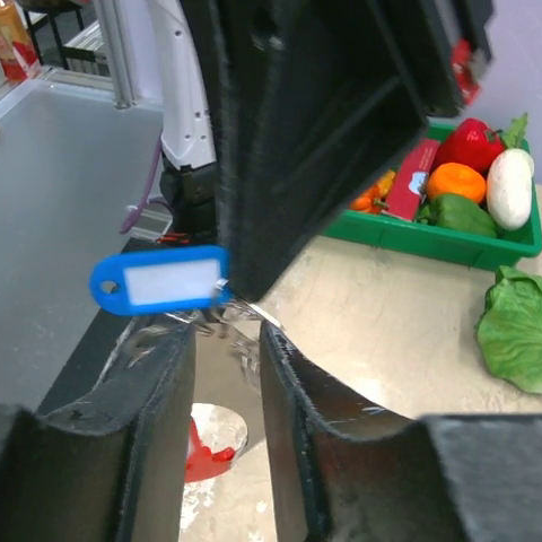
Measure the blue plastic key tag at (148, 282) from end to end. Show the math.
Real size ≈ 4.3 cm
Edge pixels: (91, 288), (228, 274)
Size in pixels = √((228 − 91)² + (288 − 274)²) = 138 px
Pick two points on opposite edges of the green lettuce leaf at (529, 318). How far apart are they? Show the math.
Real size ≈ 12.8 cm
Edge pixels: (529, 274), (529, 392)
Size in pixels = 392 − 274 = 118 px
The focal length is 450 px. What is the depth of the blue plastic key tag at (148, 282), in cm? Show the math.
Distance = focal length × real size / size in pixels = 450 × 4.3 / 138 = 14.0 cm
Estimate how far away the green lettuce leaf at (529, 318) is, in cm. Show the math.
Distance = focal length × real size / size in pixels = 450 × 12.8 / 118 = 48.8 cm
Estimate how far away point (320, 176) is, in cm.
14.0
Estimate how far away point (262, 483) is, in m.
0.44
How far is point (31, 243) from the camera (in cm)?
63.3
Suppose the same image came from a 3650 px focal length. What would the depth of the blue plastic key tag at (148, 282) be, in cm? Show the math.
Distance = focal length × real size / size in pixels = 3650 × 4.3 / 138 = 113.7 cm
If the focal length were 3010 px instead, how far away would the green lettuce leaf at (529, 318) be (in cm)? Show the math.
Distance = focal length × real size / size in pixels = 3010 × 12.8 / 118 = 326.5 cm
